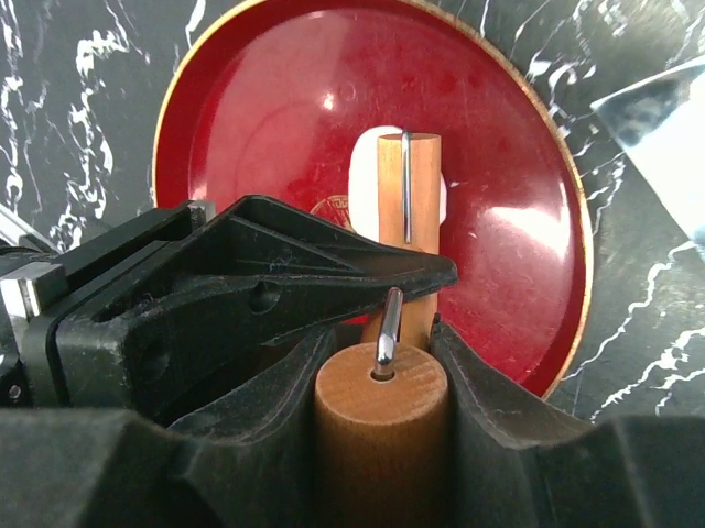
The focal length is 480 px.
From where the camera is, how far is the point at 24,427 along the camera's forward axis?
1.39 inches

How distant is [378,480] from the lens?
0.091 metres

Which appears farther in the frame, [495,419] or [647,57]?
[647,57]

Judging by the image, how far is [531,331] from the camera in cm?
26.8

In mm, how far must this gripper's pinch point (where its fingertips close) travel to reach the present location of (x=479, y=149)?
143

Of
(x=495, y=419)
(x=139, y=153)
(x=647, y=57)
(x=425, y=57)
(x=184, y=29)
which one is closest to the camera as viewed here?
(x=495, y=419)

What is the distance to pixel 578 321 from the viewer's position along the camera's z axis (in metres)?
0.241

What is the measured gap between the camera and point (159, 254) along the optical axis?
0.399 feet

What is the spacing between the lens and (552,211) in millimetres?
242

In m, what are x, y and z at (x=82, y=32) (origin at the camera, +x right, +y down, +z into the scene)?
(-0.201, -0.173, 0.372)

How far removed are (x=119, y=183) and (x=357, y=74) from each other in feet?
0.819

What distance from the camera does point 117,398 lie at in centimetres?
9.2

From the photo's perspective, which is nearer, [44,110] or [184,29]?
[184,29]

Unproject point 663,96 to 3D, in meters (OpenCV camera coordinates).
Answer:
(0.141, -0.076, 0.205)

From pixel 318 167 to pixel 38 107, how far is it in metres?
0.290

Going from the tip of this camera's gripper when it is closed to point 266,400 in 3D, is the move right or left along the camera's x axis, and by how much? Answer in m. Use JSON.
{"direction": "left", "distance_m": 0.019}

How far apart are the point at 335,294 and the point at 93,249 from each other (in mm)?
62

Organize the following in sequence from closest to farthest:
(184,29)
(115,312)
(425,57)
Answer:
(115,312) → (425,57) → (184,29)

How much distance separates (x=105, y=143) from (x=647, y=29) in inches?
15.36

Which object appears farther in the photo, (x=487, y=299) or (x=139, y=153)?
(x=139, y=153)

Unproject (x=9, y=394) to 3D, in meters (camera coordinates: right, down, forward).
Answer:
(-0.065, 0.025, 0.095)

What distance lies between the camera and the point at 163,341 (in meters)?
0.098

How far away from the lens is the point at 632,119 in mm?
215

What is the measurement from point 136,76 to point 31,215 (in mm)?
232

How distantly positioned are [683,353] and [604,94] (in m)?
0.143

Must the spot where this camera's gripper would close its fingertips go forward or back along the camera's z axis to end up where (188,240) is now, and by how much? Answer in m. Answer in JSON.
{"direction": "back", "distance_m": 0.018}

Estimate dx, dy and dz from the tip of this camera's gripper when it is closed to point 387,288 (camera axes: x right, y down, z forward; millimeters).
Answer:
(7, -11, 0)
